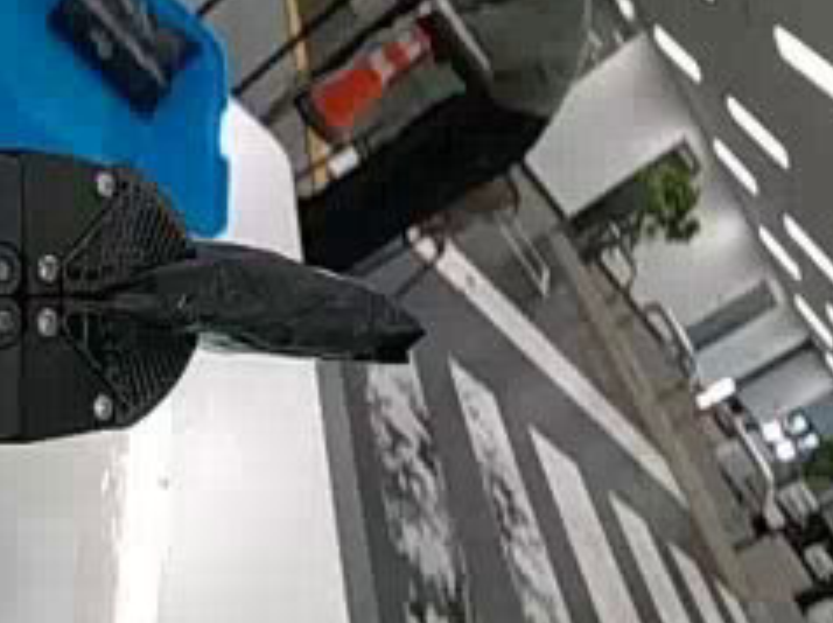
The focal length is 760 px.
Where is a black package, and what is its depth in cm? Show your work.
Pixel: (99, 19)
Endpoints: (89, 59), (146, 2)
Size in pixels = sqrt((146 - 89)^2 + (59 - 2)^2) = 81 px
True size ≈ 7.1 cm
Distance = focal length * true size / size in pixels = 760 * 7.1 / 81 = 66.6 cm
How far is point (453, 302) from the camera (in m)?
4.133
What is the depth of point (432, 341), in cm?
347.1
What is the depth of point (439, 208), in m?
2.424
